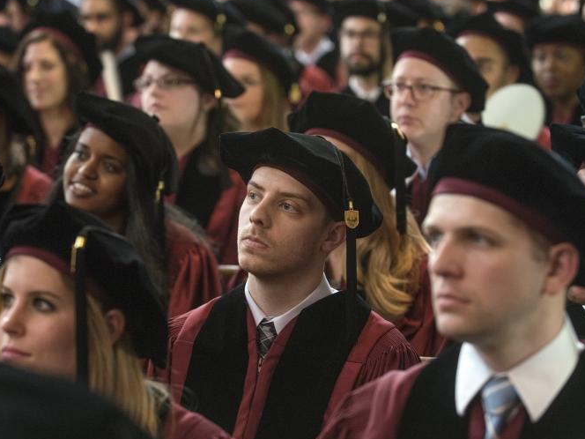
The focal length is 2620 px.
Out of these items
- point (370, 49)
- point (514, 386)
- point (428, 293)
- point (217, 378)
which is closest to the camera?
point (514, 386)

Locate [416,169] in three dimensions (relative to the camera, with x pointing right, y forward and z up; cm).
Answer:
(59, 1242, 24)

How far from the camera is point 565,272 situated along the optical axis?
6.16 meters

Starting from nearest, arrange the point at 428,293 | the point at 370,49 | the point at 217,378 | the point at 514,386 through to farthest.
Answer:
the point at 514,386 → the point at 217,378 → the point at 428,293 → the point at 370,49

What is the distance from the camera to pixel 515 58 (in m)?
17.2

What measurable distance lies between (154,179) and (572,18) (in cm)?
624

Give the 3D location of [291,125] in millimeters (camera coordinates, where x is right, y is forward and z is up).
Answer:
(-6, 11672, 419)

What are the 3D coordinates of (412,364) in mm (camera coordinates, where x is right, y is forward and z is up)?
(402, 8735, -484)

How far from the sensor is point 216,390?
8.77 metres

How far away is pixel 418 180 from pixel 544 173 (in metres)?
7.04

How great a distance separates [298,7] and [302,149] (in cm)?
1648

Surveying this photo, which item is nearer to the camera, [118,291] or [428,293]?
[118,291]

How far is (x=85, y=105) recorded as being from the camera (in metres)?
11.9

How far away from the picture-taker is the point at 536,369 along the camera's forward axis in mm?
6138

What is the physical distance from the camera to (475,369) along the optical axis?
6.31m

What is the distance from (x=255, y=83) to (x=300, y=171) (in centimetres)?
802

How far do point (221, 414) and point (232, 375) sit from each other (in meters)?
0.16

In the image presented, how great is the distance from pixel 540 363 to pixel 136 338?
59.7 inches

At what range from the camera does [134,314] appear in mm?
7182

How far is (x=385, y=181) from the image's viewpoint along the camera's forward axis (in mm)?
11111

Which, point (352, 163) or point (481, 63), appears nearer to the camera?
point (352, 163)

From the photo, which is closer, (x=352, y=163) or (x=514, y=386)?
(x=514, y=386)

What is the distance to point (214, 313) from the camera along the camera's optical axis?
356 inches
